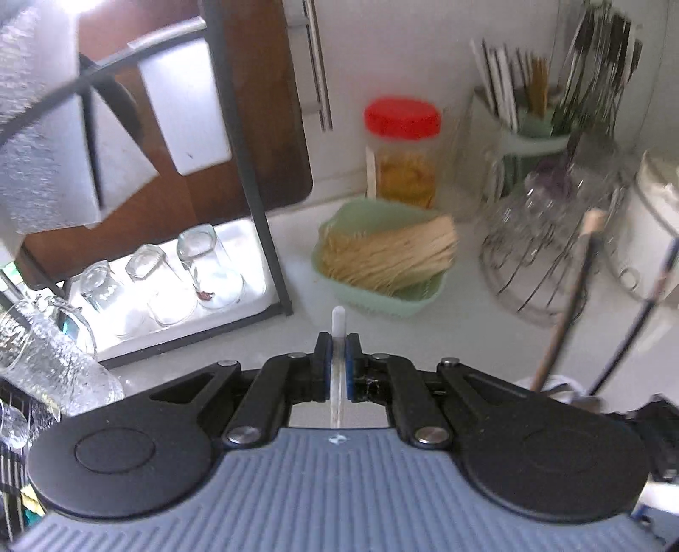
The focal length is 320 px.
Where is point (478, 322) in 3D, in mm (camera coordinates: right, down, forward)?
(164, 63, 345)

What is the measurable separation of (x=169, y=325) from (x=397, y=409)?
35.2cm

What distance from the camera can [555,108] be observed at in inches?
15.78

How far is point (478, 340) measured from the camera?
33.0 cm

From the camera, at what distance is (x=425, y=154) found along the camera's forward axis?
36.0 cm

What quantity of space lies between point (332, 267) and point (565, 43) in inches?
23.39

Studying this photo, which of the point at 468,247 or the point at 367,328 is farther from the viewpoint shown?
the point at 468,247

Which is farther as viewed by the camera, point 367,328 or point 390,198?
point 390,198

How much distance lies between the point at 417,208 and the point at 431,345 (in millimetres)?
166

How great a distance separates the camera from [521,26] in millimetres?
328

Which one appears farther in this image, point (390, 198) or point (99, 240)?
point (390, 198)

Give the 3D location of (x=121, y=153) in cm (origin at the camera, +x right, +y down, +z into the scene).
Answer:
(-16.8, -8.8, 19.2)

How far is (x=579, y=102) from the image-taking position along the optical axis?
0.41m

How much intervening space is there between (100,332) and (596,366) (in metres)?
0.64

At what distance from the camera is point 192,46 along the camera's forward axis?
143mm

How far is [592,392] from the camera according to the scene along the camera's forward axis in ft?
0.87

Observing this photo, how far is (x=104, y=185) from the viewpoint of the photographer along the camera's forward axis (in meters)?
0.20
